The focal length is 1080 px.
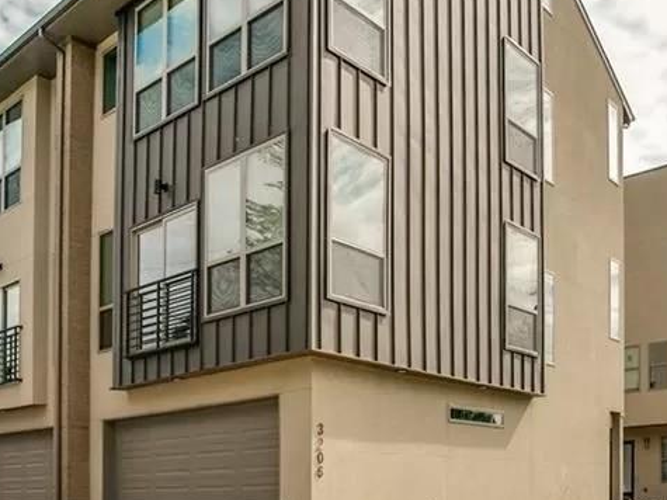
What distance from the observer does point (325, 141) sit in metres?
13.4

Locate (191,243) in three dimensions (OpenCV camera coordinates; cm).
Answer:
(-197, -10, 1519)

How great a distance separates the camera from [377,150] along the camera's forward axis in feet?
47.3

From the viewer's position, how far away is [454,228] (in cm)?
1605

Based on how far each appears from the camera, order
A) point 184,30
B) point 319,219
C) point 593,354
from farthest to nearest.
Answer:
point 593,354, point 184,30, point 319,219

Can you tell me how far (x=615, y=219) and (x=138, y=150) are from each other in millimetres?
10827

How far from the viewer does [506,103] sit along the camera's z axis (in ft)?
58.5

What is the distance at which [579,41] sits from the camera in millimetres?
21807

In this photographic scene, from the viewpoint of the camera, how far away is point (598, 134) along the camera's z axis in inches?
878

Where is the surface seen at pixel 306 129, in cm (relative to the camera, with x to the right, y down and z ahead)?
(-33, -149, 1335)

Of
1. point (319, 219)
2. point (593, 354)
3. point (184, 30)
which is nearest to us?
point (319, 219)

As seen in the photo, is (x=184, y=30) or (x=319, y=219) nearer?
(x=319, y=219)

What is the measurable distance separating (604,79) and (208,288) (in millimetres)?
11909

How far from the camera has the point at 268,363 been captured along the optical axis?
45.3 feet

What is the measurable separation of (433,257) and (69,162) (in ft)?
22.3

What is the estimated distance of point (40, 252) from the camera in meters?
18.8

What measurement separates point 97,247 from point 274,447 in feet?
19.8

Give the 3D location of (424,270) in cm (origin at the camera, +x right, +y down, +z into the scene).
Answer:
(129, 28, 1523)

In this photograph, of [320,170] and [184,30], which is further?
[184,30]

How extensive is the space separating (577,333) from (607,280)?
2.26 m

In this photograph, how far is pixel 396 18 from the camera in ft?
49.7

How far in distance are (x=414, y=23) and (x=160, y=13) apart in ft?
13.3

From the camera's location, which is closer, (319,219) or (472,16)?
(319,219)
